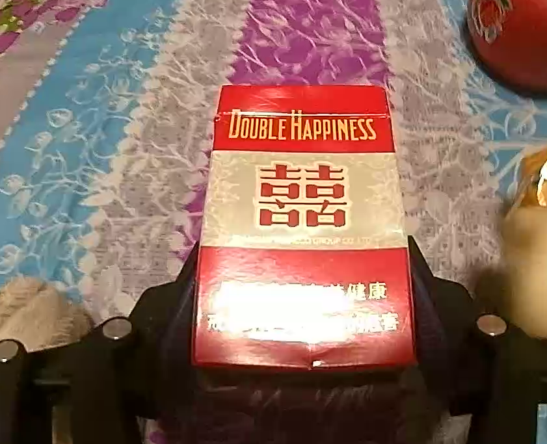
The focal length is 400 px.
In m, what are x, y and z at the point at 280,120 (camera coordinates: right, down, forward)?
(0.002, -0.031, 0.121)

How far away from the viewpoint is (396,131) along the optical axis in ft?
0.517

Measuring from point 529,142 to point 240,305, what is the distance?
146mm

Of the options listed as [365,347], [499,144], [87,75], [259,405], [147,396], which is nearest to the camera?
[147,396]

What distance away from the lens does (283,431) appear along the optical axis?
0.370ft

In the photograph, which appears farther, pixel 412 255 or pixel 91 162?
pixel 91 162

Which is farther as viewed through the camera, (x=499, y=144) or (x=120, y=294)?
(x=499, y=144)

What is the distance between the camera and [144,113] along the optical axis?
0.552ft

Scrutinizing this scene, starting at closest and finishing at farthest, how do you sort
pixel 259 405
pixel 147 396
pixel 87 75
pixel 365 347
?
pixel 147 396 → pixel 365 347 → pixel 259 405 → pixel 87 75

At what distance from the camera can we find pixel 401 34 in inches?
7.39

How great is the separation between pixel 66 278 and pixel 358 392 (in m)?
0.110

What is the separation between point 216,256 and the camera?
0.106 metres

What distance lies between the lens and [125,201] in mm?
149

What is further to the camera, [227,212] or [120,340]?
[227,212]

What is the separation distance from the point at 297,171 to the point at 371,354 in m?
0.055

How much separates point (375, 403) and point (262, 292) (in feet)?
0.176

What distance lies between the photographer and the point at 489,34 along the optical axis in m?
0.160

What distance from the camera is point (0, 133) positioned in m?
0.171

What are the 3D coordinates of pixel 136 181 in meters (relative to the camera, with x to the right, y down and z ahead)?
(-0.055, -0.015, 0.152)

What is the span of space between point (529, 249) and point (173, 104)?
150 millimetres

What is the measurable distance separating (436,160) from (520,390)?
110mm

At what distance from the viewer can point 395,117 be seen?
0.161 metres

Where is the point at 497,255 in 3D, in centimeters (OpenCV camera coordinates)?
(8.2, 1.5, 13.2)
